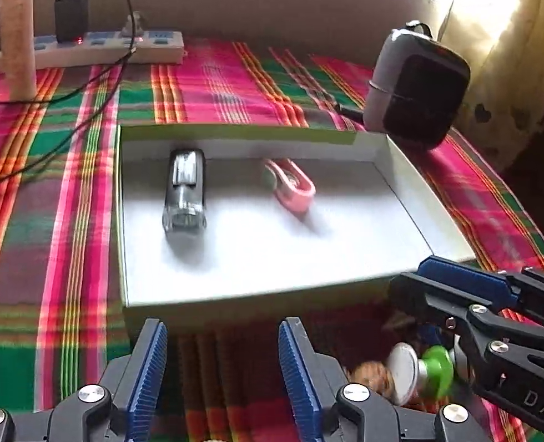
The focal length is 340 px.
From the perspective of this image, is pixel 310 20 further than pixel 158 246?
Yes

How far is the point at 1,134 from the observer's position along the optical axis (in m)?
0.230

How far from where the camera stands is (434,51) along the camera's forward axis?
30.3 centimetres

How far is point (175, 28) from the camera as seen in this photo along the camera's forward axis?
0.505 metres

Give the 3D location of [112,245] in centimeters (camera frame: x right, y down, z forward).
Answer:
(-9.6, 1.5, 19.1)

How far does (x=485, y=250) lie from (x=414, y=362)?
0.680 ft

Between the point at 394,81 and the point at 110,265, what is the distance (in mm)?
317

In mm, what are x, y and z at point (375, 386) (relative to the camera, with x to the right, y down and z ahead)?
(54, 80, 150)

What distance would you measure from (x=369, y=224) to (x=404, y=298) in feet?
0.392

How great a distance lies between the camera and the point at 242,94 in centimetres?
36.9

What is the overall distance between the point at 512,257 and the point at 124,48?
0.510 meters

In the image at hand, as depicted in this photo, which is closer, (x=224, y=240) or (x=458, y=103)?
(x=224, y=240)

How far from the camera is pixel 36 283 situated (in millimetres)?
158

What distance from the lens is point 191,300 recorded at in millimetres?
142

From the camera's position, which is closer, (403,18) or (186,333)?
(186,333)

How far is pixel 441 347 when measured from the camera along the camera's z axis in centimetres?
17.6

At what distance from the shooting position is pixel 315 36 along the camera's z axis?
0.596 metres

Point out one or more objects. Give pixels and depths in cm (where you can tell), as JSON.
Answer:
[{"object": "tray", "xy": [250, 294], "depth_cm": 15.2}, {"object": "power strip", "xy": [111, 47], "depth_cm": 35.1}, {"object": "pink clip", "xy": [292, 188], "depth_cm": 24.1}, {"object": "plaid cloth", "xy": [0, 208], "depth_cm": 18.3}, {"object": "clear-and-black case", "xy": [185, 197]}, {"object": "black charger", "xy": [71, 14], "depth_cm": 31.7}]
